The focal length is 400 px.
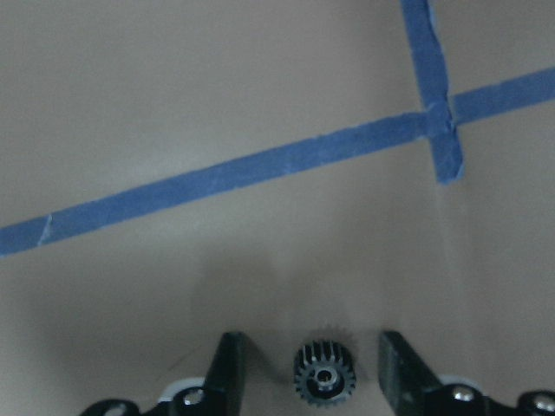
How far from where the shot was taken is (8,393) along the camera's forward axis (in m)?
0.157

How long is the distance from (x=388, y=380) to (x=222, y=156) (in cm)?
9.9

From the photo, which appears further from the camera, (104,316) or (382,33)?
(104,316)

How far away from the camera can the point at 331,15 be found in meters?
0.127

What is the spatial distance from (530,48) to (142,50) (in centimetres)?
12.4

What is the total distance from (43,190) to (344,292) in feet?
0.368

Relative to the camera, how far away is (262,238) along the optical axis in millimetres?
142

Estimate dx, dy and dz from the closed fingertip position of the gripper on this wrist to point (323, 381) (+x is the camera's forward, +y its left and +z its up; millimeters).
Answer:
(-15, -3, -5)

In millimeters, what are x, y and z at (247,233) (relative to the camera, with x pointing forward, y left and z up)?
(142, 11, -8)

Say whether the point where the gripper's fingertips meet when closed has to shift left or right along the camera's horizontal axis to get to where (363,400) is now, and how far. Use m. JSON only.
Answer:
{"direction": "right", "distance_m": 0.020}

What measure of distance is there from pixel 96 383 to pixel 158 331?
0.112 ft

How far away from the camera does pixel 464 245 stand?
0.464 ft

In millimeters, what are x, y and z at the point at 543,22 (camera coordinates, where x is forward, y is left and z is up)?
(126, -83, 59)

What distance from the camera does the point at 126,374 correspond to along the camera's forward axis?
15.5 cm

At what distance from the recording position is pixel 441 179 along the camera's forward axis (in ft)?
0.449

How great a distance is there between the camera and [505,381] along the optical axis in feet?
0.499

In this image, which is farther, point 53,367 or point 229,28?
point 53,367

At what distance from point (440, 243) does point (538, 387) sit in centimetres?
7.1

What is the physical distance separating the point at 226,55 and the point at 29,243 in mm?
97

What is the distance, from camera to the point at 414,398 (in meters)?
0.118

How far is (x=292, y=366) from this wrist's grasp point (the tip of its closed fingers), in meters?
0.011

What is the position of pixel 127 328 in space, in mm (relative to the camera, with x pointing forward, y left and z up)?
(150, 57, -45)

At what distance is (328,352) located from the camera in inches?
5.68
